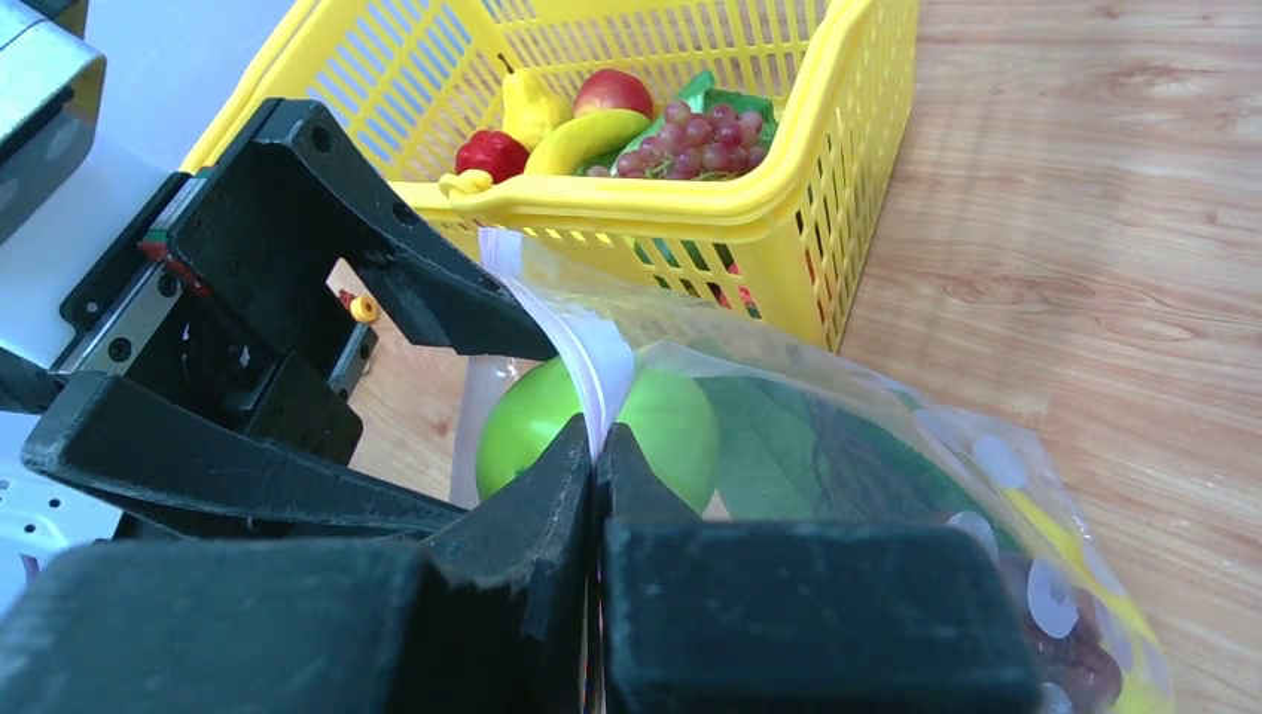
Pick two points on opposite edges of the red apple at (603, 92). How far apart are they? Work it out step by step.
Real span: about 6.5 cm
Endpoints: (577, 91), (650, 95)
Apparent span = sqrt((650 - 577)^2 + (95 - 91)^2) = 73 px
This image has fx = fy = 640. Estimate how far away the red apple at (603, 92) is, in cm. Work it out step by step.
Distance from the camera = focal length * real span / apparent span = 640 * 6.5 / 73 = 57.0 cm
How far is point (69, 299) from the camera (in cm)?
14.6
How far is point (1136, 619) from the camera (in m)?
0.295
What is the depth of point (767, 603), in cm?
3.1
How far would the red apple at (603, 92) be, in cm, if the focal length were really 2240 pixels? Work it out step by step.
Distance from the camera = focal length * real span / apparent span = 2240 * 6.5 / 73 = 199.5 cm
